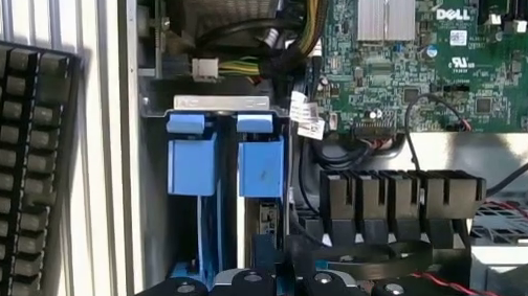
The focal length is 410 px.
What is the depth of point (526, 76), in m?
0.325
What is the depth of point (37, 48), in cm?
32.8
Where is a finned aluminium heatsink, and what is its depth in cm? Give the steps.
Pixel: (387, 4)
Endpoints: (357, 11), (415, 11)
Size in pixels = 415 - 357 = 58 px
Actual size: about 4.3 cm
Distance = focal length * actual size / size in pixels = 410 * 4.3 / 58 = 30.4 cm
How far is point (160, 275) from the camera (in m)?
0.223
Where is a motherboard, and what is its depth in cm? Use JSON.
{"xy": [507, 67], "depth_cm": 32.4}
